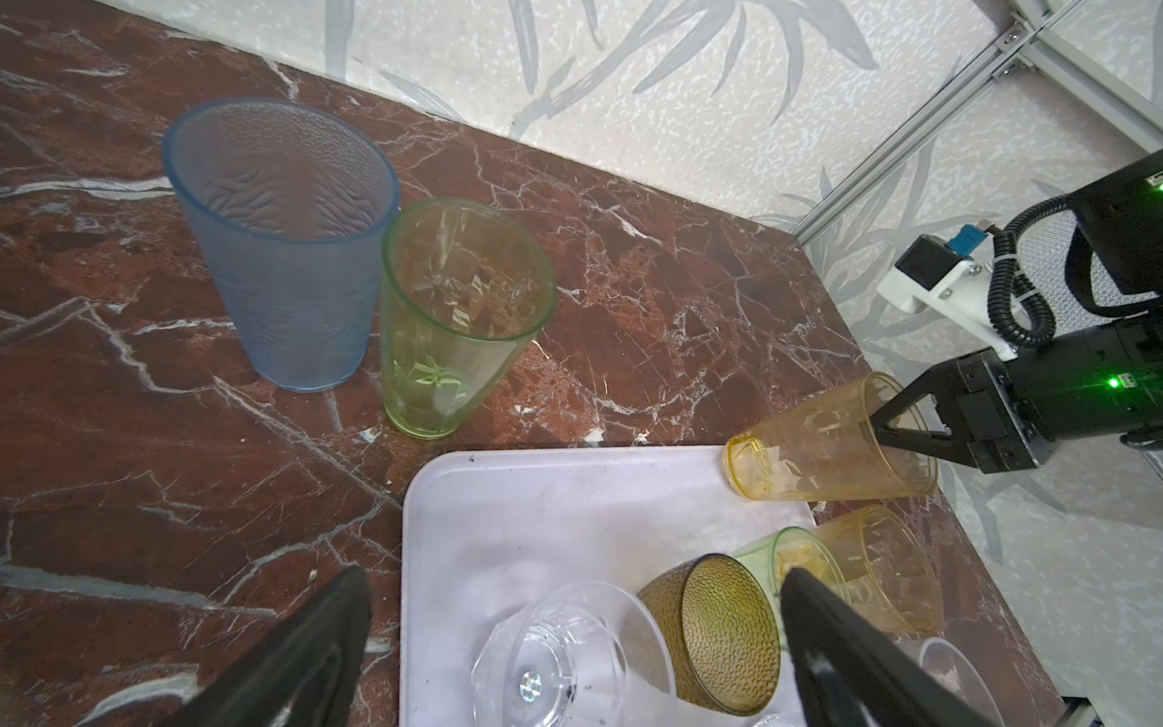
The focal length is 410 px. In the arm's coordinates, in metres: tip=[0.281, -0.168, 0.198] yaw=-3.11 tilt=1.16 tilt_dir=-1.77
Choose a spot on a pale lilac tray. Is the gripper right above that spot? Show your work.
Pale lilac tray: pixel (535, 504)
Spot straight below the gripper: (425, 645)
Error right in the picture ≈ 0.060 m
Error up in the picture ≈ 0.082 m
Picture right, in the arm's axes = (cos(yaw), sin(yaw)) = (cos(-3.11), sin(-3.11)) = (-1.000, -0.032)
Picture up, in the arm's axes = (-sin(yaw), cos(yaw)) = (0.032, -1.000)
Move = error right × picture right + error up × picture up = 0.060 × (-1.000, -0.032) + 0.082 × (0.032, -1.000) = (-0.057, -0.084) m
New position = tip + move = (0.281, -0.168) + (-0.057, -0.084) = (0.224, -0.252) m
Length of the move = √((-0.057)² + (-0.084)²) = 0.102 m
Lined up (within 0.02 m)? 0.102 ≥ 0.02, so no
